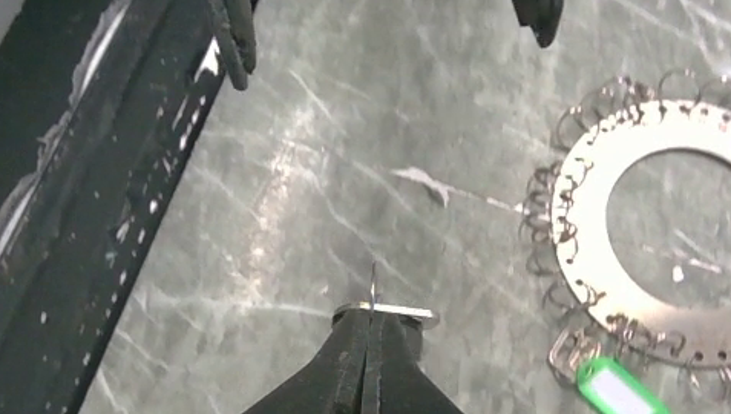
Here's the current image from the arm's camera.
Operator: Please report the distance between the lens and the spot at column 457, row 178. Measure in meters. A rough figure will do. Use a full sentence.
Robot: The spot at column 457, row 178 sits 0.34 meters from the camera.
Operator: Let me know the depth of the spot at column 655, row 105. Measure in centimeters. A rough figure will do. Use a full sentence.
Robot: From the viewpoint of this photo, the spot at column 655, row 105 is 35 centimeters away.
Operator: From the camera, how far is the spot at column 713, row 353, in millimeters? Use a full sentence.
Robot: Relative to the camera, the spot at column 713, row 353 sits at a depth of 307 millimeters.
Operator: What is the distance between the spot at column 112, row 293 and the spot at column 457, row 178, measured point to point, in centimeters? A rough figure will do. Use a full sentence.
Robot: The estimated distance from the spot at column 457, row 178 to the spot at column 112, row 293 is 18 centimeters.
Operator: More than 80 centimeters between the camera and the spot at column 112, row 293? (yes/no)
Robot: no
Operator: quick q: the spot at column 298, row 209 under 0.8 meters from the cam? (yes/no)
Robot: yes
